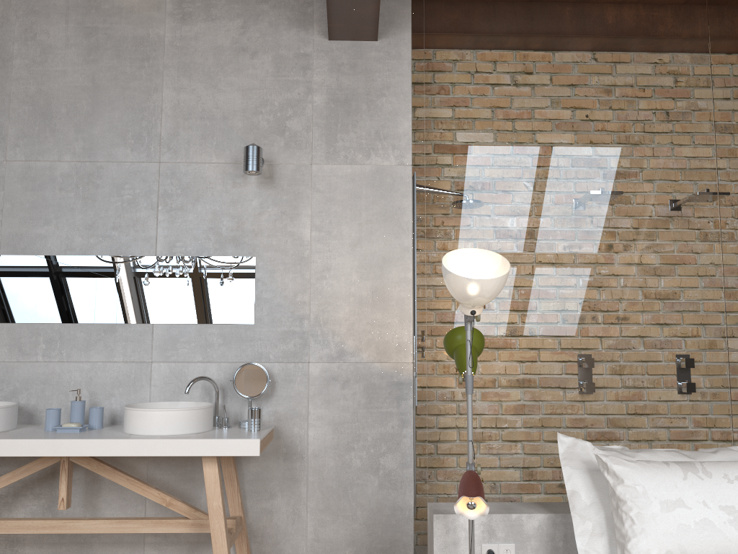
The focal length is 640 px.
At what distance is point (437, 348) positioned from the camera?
9.66ft

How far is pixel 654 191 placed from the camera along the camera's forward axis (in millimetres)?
3056

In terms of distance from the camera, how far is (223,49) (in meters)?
3.73

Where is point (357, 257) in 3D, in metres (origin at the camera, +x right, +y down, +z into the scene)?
(-0.06, -0.11, 3.62)

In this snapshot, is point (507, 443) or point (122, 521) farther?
point (122, 521)

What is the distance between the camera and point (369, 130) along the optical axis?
3704mm

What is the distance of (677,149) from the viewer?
308 cm

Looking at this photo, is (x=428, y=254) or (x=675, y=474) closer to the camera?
(x=675, y=474)

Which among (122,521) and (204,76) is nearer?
(122,521)

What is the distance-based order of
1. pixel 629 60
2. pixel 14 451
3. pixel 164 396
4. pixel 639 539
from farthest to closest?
pixel 164 396 → pixel 629 60 → pixel 14 451 → pixel 639 539

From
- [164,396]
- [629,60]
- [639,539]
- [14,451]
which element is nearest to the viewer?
[639,539]

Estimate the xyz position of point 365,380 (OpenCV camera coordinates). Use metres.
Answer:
(-0.02, 0.57, 3.54)

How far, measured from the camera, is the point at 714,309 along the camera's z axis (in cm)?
300

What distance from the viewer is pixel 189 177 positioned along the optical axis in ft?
12.0

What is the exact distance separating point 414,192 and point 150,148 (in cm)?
155

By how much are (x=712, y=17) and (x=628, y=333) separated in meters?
1.63

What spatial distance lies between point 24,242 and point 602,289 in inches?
121

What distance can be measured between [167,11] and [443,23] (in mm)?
1700

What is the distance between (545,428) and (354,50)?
2.36 m

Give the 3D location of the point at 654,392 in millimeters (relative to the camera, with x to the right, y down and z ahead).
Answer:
(1315, 534, 2949)

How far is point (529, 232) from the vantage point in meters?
3.02

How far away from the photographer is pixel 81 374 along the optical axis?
11.5 ft

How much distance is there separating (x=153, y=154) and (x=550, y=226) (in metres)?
2.23
